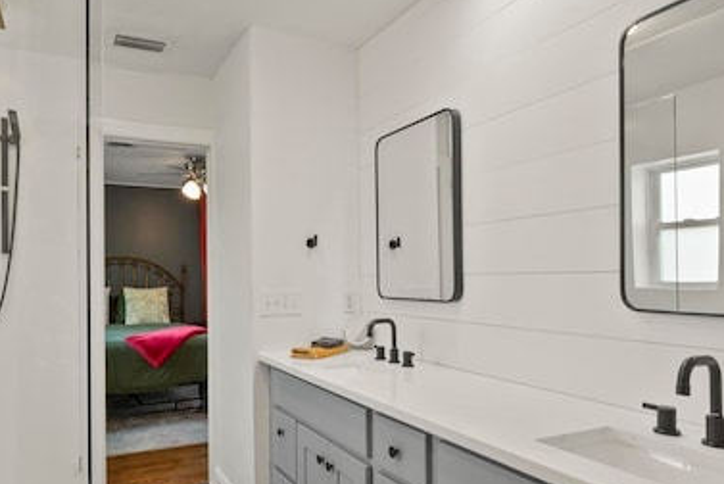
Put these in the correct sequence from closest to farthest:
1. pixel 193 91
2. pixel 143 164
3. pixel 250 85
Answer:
pixel 250 85
pixel 193 91
pixel 143 164

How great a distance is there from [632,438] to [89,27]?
1874 mm

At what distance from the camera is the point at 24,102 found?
5.45 ft

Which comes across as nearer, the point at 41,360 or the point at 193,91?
the point at 41,360

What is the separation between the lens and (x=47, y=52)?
1694 mm

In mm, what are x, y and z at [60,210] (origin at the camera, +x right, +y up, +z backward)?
(-1152, 119, -1824)

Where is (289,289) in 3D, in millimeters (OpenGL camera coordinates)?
(-371, -236, -2461)

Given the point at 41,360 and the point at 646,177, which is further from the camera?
the point at 41,360

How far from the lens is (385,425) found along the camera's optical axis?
4.96 ft

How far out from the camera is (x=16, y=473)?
1.57 metres

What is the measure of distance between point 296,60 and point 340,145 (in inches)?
18.6

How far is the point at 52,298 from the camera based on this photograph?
1.82 m

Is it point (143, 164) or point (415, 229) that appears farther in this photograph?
point (143, 164)

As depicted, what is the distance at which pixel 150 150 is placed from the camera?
4.89m

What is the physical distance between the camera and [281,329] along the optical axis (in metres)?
2.43

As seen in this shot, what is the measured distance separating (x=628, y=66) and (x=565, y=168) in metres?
0.32

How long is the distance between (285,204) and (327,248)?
317 mm

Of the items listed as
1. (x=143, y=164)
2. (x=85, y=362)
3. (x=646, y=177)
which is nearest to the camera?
(x=646, y=177)

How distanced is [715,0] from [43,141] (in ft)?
6.86

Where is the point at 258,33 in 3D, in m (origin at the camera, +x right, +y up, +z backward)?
(-0.52, 1.01, -2.45)

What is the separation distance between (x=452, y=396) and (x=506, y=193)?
737mm

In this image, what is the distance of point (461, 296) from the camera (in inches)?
79.3

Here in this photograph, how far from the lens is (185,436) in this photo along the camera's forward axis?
12.1 ft
